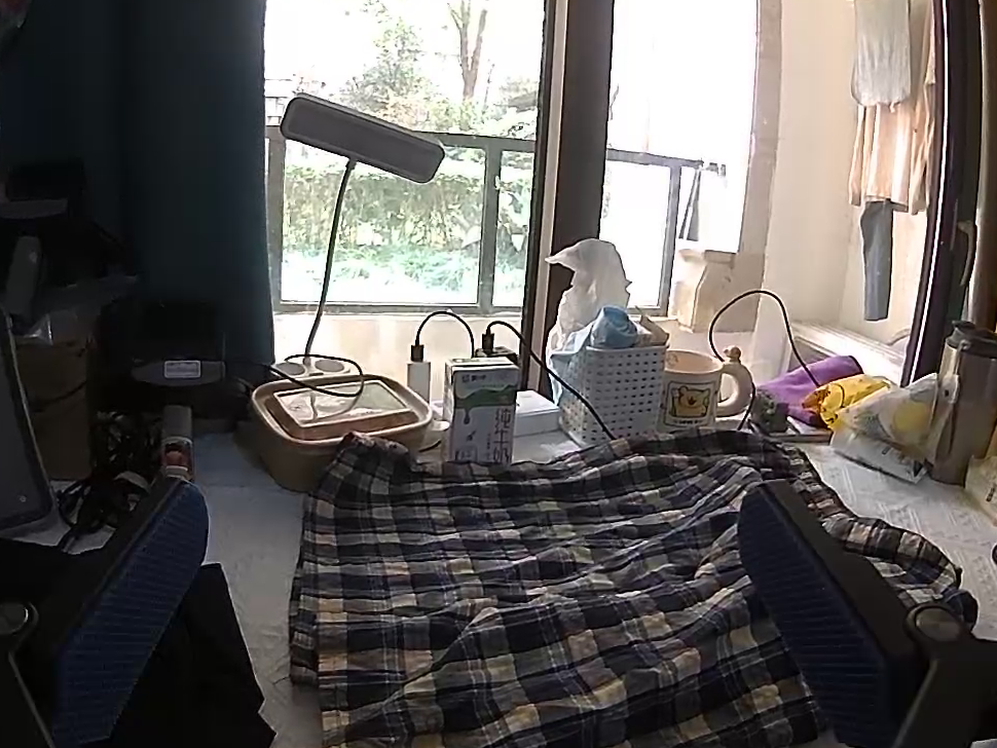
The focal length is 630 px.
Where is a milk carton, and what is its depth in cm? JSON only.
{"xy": [480, 412], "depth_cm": 59.7}
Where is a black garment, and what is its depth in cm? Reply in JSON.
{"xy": [172, 736], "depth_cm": 23.3}
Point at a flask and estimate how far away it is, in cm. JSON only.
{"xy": [968, 402], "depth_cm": 50.2}
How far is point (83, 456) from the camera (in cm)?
46.2
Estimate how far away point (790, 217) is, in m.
2.296
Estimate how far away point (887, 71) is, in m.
1.550
